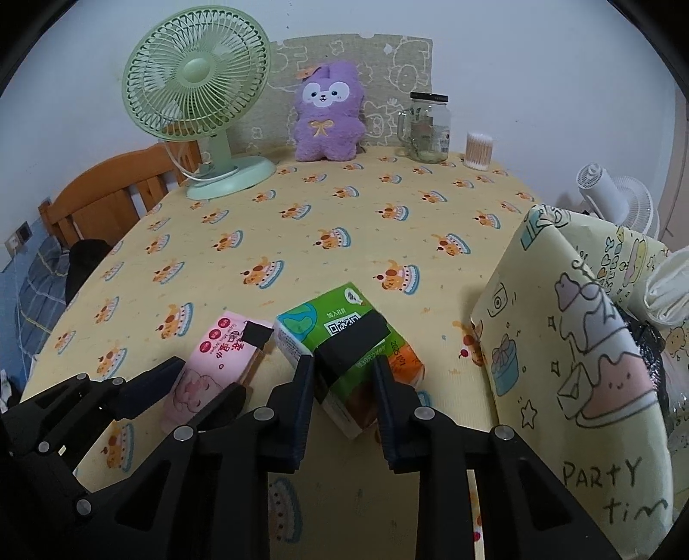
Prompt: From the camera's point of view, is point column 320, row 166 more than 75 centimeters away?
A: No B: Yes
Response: A

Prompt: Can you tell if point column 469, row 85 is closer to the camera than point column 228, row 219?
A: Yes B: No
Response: B

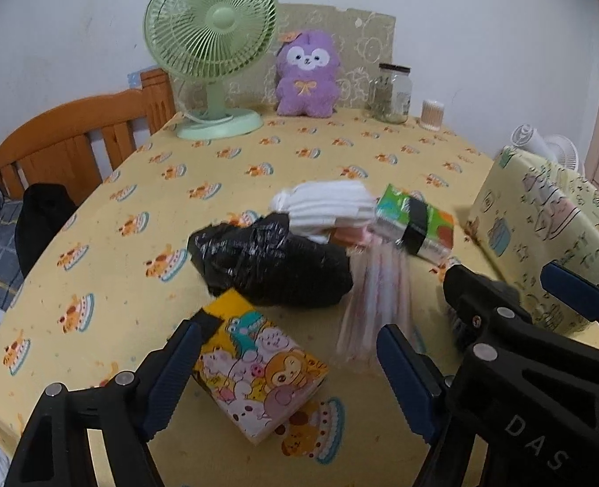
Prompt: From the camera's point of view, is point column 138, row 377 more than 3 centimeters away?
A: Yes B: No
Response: A

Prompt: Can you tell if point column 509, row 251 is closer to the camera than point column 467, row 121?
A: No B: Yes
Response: B

